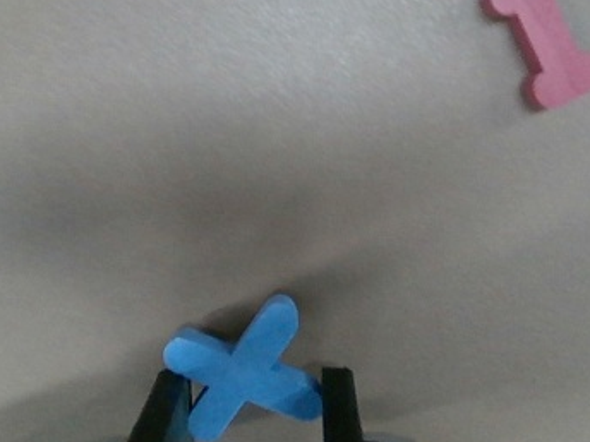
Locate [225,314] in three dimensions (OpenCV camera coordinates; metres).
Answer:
(-0.017, 0.022, 0.161)

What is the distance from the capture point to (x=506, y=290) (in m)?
0.162

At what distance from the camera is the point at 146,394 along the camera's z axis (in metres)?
0.165

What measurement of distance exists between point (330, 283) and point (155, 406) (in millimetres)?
48

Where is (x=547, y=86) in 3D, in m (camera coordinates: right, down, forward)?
(0.057, -0.031, 0.147)

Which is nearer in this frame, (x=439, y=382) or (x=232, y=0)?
(x=232, y=0)

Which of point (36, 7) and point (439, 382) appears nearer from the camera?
point (36, 7)

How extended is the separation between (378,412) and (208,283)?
53 mm

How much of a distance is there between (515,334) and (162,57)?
10.7cm

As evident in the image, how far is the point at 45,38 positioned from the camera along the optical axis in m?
0.146

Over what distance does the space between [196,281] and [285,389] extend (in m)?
0.032

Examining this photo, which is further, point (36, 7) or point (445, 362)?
point (445, 362)

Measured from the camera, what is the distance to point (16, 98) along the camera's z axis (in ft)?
0.488

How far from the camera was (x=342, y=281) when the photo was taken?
16.0 cm

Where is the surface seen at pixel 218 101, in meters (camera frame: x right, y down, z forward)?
(-0.017, -0.027, 0.150)

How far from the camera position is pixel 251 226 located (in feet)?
0.514

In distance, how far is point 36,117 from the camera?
5.89 inches

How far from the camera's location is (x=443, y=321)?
0.163m

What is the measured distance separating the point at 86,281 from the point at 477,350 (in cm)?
9.5

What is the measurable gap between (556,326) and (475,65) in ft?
0.219

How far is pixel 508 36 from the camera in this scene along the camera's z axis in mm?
149
